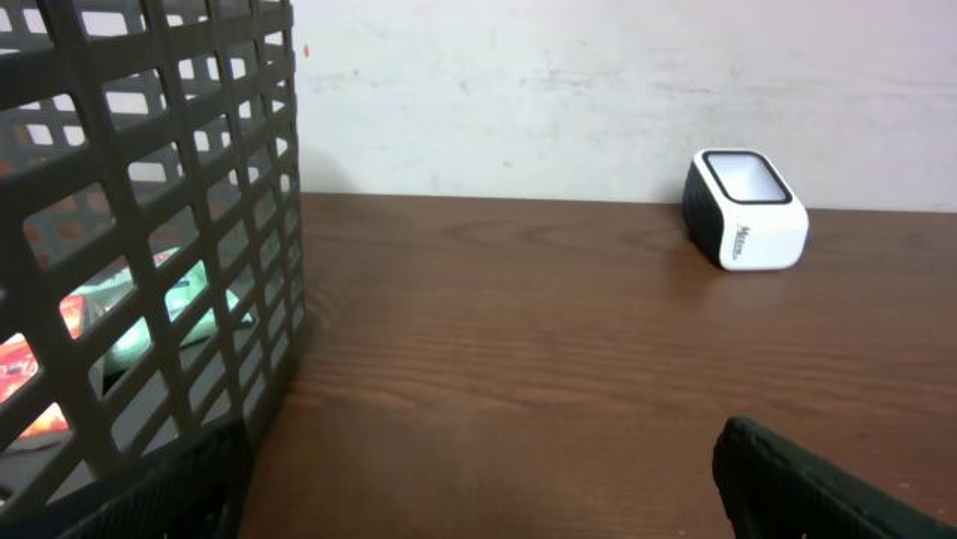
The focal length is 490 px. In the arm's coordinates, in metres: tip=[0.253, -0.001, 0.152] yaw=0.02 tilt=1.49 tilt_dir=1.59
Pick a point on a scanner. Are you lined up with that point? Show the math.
Scanner: at (743, 210)
Spot straight below the gripper: below the image
Gap right in the image ≈ 0.251 m
Gap up in the image ≈ 0.357 m
Image right, in the arm's axes = (cos(yaw), sin(yaw)) = (cos(0.02), sin(0.02)) = (1.000, 0.020)
Image up, in the arm's axes = (-sin(yaw), cos(yaw)) = (-0.020, 1.000)
Move = gap right · image right + gap up · image up = 0.251 · (1.000, 0.020) + 0.357 · (-0.020, 1.000) = (0.244, 0.362) m
Target = tip + move = (0.253, -0.001) + (0.244, 0.362) = (0.497, 0.361) m
Distance to move = √(0.244² + 0.362²) = 0.437 m
Lined up (within 0.02 m)? 0.437 ≥ 0.02, so no
